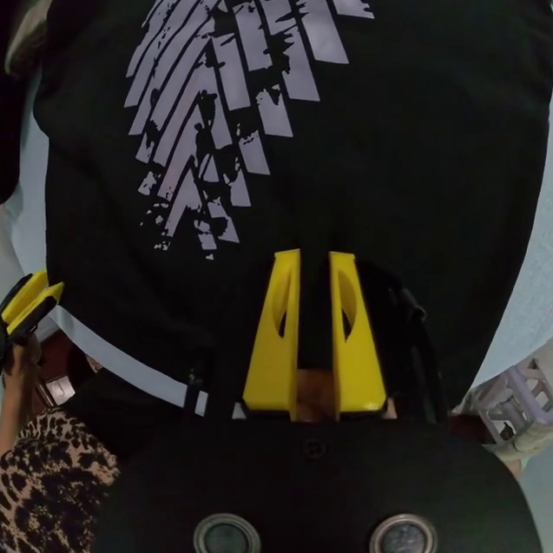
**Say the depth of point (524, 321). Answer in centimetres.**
14.4

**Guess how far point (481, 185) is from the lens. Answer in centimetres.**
12.1

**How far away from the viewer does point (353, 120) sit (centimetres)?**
13.4

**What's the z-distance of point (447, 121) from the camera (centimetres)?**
11.4

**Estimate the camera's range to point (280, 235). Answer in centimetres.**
17.9

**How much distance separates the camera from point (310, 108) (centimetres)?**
13.9

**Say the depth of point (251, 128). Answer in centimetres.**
15.5

